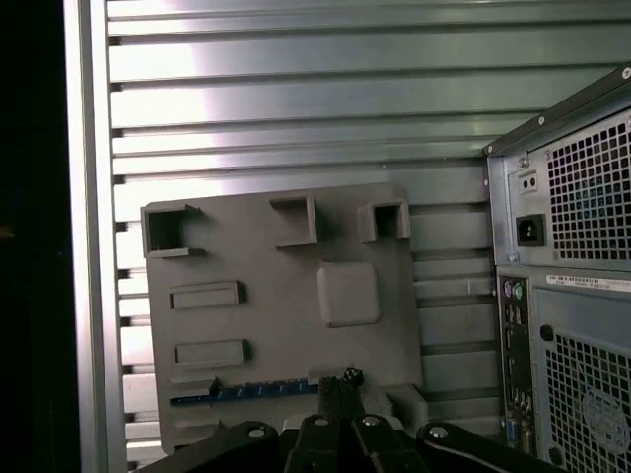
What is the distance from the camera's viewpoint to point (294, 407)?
31.7 centimetres

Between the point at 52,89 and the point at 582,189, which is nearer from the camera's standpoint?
the point at 582,189

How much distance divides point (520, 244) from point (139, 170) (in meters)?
0.316

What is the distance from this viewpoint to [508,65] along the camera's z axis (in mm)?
339

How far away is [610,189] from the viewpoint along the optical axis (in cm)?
21.7

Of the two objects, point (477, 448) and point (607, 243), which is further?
point (607, 243)

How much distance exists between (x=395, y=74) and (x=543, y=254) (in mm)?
190

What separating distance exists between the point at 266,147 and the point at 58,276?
3.431ft

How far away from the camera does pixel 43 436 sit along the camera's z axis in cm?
108.0

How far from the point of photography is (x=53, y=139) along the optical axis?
111.5 cm

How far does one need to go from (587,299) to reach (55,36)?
56.92 inches

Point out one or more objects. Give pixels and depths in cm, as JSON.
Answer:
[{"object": "grey holder tray", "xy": [286, 336], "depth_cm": 31.9}]

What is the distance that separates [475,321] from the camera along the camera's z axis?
1.088ft

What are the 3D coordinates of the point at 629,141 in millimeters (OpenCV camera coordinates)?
(163, -52, 200)

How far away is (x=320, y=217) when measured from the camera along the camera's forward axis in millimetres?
324

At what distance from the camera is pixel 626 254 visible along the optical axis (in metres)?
0.207

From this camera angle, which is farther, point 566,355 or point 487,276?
point 487,276

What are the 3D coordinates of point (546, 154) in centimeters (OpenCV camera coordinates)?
(16.2, -6.1, 27.0)
